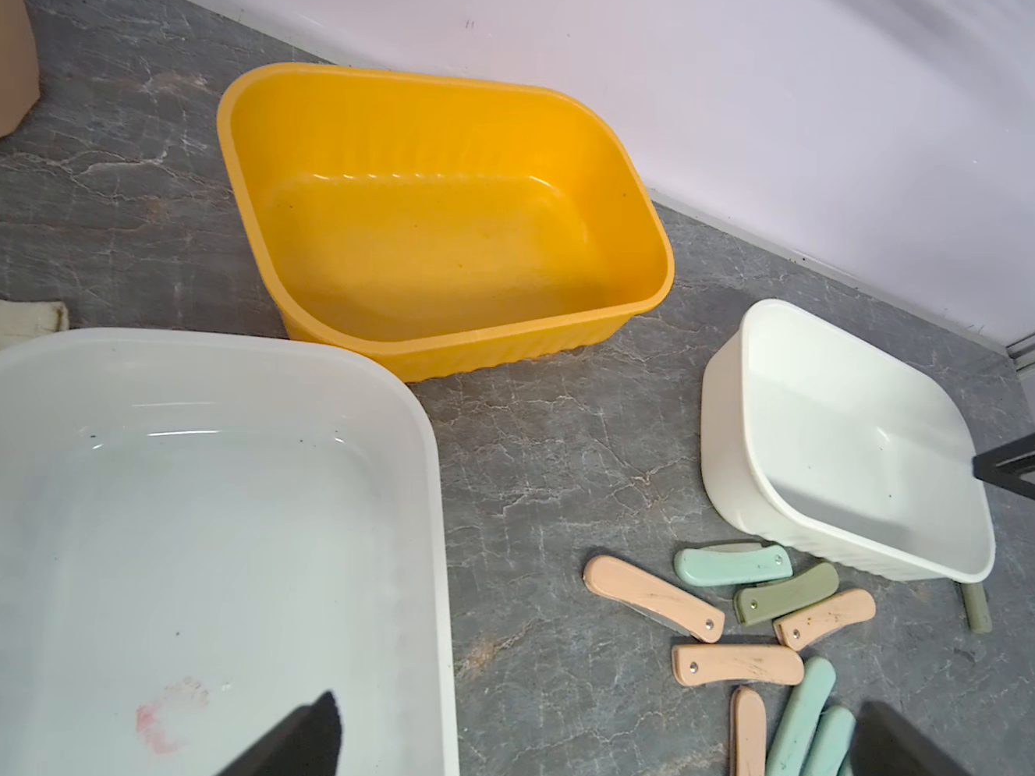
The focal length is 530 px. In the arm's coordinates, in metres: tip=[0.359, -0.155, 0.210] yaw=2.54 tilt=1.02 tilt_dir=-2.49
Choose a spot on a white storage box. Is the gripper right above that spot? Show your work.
White storage box: pixel (839, 452)
Spot straight below the gripper: (403, 729)
Gap right in the image ~ 0.345 m
Gap up in the image ~ 0.199 m
Image right, in the arm's axes = (cos(yaw), sin(yaw)) = (cos(2.54), sin(2.54)) = (-0.824, 0.566)
Image up, in the arm's axes = (-sin(yaw), cos(yaw)) = (-0.566, -0.824)
Move = gap right * image right + gap up * image up = 0.345 * (-0.824, 0.566) + 0.199 * (-0.566, -0.824) = (-0.397, 0.031) m
Goal = tip + move = (0.359, -0.155) + (-0.397, 0.031) = (-0.038, -0.124) m
Distance to move = sqrt((-0.397)**2 + 0.031**2) = 0.398 m
Lined up (within 0.02 m)? 0.398 >= 0.02, so no
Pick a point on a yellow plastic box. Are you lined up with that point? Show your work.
Yellow plastic box: pixel (455, 228)
Spot straight below the gripper: (403, 729)
Gap right in the image ~ -0.005 m, ignoring height (the point only appears right of the landing spot because of the viewpoint)
Gap up in the image ~ 0.288 m
Image right, in the arm's axes = (cos(yaw), sin(yaw)) = (cos(2.54), sin(2.54)) = (-0.824, 0.566)
Image up, in the arm's axes = (-sin(yaw), cos(yaw)) = (-0.566, -0.824)
Move = gap right * image right + gap up * image up = -0.005 * (-0.824, 0.566) + 0.288 * (-0.566, -0.824) = (-0.159, -0.240) m
Goal = tip + move = (0.359, -0.155) + (-0.159, -0.240) = (0.200, -0.395) m
Distance to move = sqrt((-0.159)**2 + (-0.240)**2) = 0.288 m
Lined up (within 0.02 m)? 0.288 >= 0.02, so no
